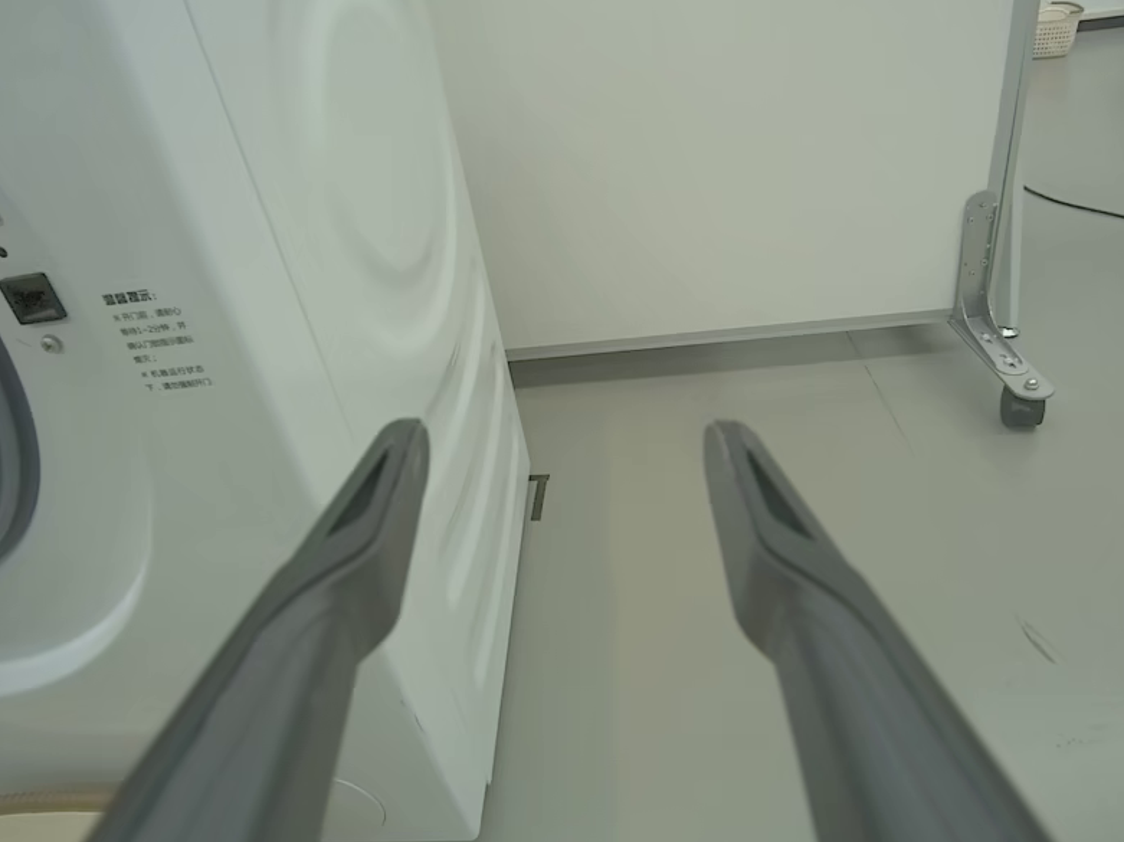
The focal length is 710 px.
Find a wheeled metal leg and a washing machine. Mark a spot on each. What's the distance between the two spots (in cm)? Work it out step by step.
Wheeled metal leg: at (1028, 389), depth ~ 80.3 cm
Washing machine: at (29, 94), depth ~ 23.5 cm
Gap across the image ~ 74.7 cm
Depth gap = 80.3 - 23.5 = 56.8 cm
Distance = sqrt(gap across the image**2 + depth gap**2) = sqrt(74.7**2 + 56.8**2) = 93.8 cm
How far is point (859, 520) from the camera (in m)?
0.762
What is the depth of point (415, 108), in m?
0.556
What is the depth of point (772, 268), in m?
0.915
